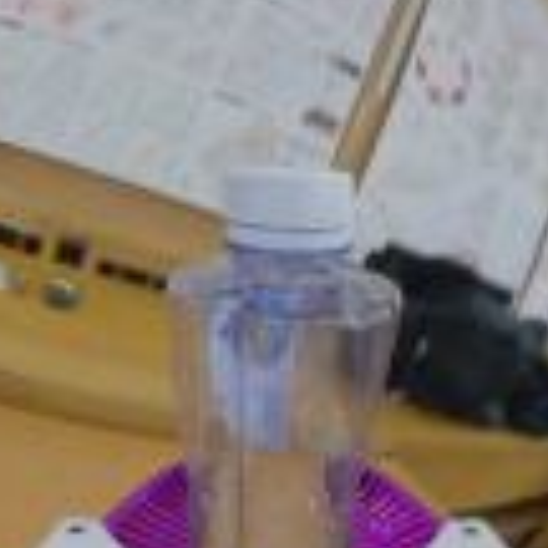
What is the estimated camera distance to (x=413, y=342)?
0.79 meters

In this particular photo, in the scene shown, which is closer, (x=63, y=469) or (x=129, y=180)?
(x=63, y=469)

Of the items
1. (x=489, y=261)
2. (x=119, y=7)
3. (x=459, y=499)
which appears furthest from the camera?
(x=489, y=261)

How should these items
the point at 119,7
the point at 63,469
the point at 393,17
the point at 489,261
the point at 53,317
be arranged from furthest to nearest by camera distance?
the point at 489,261 > the point at 393,17 > the point at 119,7 > the point at 53,317 > the point at 63,469

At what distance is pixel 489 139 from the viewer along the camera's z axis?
1191mm

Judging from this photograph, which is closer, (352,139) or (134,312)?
(134,312)

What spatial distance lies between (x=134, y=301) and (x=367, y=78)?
0.74m

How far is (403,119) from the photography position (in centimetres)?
105.0

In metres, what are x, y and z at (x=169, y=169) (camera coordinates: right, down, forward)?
(-0.214, -0.216, 0.883)

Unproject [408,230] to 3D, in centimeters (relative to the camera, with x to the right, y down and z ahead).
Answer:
(36.2, -11.8, 115.7)

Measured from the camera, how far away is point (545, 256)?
145.1cm

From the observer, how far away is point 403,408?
80.1 cm

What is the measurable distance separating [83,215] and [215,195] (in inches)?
11.13

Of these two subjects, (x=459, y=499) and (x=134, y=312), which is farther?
(x=459, y=499)

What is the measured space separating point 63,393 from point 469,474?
81.5 cm

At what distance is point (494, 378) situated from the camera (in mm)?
780

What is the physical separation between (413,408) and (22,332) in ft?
2.33

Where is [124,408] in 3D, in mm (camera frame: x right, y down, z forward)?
(-172, 154, 475)

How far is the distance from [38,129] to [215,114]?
36.9cm

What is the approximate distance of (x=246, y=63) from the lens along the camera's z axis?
2.863ft

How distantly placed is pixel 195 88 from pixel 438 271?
0.61 metres

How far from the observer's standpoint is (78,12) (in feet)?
2.35

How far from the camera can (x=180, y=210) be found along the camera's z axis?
92.6cm
